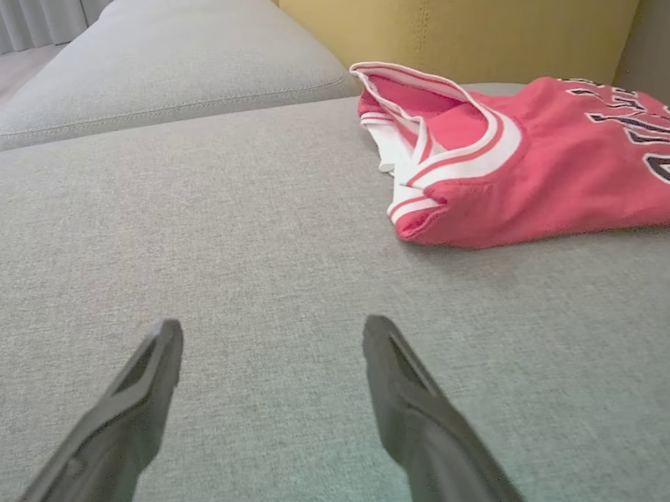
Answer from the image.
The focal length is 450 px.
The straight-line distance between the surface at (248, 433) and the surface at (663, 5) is 72.6 centimeters.
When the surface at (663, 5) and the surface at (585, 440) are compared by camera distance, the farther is the surface at (663, 5).
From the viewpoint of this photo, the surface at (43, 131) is 57.5 centimeters away.
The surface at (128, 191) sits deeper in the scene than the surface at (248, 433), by 12.5 centimeters.
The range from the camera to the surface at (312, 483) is 14.4 centimeters.
